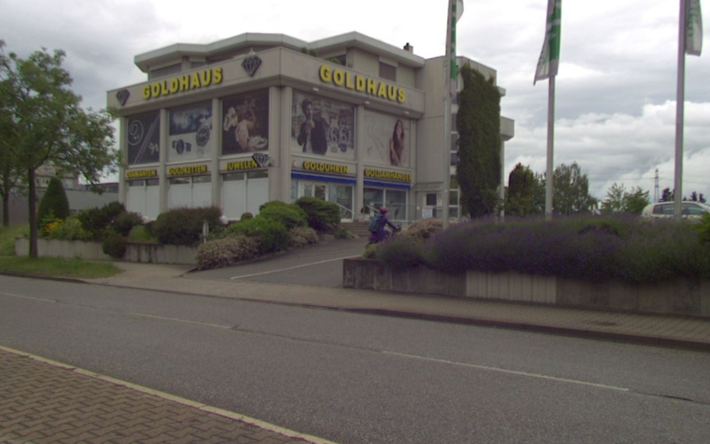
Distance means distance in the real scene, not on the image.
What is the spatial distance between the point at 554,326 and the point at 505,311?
5.56 feet

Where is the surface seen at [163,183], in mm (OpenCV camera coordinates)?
(-12104, -2369, 39433)

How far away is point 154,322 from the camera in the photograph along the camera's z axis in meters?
10.5

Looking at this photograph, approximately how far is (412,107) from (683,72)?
98.2 feet

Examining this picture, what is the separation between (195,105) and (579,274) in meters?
30.5

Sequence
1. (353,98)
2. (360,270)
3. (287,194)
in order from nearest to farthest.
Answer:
(360,270)
(287,194)
(353,98)

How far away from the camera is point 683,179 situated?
11.6 metres

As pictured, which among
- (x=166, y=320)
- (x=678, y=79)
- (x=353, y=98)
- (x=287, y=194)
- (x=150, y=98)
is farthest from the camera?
(x=150, y=98)

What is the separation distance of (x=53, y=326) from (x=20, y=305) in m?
4.13

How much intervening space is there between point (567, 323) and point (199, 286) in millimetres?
10857

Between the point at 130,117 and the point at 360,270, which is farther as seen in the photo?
the point at 130,117

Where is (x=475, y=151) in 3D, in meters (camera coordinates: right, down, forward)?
(8.10, -4.63, 42.13)

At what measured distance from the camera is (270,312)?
12.2m

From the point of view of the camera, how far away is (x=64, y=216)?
137 feet

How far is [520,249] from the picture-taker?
40.3 ft

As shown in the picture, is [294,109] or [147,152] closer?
[294,109]

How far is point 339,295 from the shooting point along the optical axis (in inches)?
569

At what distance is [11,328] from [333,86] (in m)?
27.4

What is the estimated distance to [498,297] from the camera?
42.1 feet

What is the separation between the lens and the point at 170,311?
12.2 meters

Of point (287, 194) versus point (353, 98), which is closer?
point (287, 194)

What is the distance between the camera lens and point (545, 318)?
35.1ft

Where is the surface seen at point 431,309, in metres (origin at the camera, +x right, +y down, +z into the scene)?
(1.45, 1.60, 11.89)
